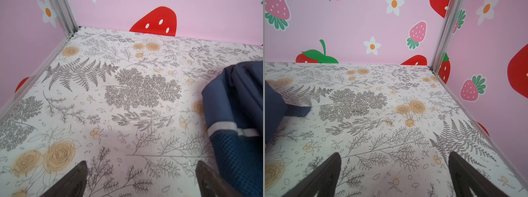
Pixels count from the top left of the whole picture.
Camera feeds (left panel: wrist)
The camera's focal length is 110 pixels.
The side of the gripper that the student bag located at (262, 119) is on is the right.
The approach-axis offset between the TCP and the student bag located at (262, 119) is 1.8 in.
